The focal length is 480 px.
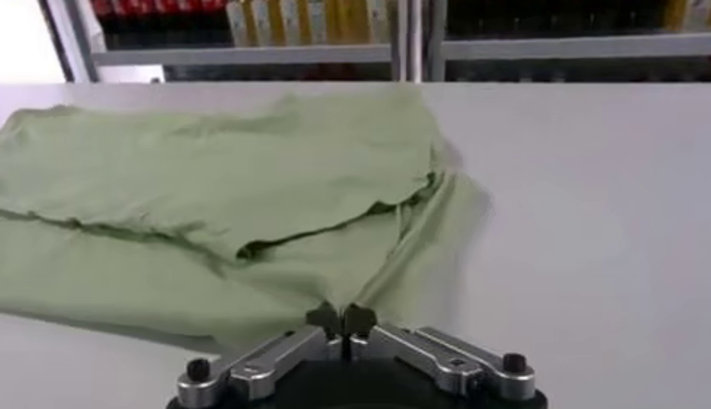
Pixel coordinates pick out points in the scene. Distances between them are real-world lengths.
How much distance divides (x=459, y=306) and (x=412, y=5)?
82.8 centimetres

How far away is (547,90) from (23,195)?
21.63 inches

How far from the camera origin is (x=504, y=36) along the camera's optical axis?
105.3 cm

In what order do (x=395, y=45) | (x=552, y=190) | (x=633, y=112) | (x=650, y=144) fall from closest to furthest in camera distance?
(x=552, y=190) < (x=650, y=144) < (x=633, y=112) < (x=395, y=45)

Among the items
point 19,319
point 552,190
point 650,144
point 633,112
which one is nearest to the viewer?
point 19,319

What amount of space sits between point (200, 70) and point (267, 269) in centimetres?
136.9

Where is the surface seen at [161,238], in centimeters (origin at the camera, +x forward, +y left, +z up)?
(35.1, 14.5, -2.5)

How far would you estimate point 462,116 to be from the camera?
20.12 inches

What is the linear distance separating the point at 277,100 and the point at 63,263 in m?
0.309

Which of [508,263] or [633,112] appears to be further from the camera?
[633,112]

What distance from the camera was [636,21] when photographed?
0.990 m

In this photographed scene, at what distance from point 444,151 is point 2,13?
2.608m

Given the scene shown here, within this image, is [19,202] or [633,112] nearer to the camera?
[19,202]

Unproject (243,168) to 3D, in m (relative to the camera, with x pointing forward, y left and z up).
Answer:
(0.440, 0.104, 0.033)

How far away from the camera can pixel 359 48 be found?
1123mm

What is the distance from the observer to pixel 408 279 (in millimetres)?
295

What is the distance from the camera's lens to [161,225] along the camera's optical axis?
0.350 metres

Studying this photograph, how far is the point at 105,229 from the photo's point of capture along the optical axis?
0.368 meters

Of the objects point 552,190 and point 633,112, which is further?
point 633,112

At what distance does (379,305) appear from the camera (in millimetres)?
276

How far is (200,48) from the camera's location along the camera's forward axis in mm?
1243

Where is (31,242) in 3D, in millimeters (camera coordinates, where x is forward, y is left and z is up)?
(358, 252, -30)

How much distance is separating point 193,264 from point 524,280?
0.212 meters
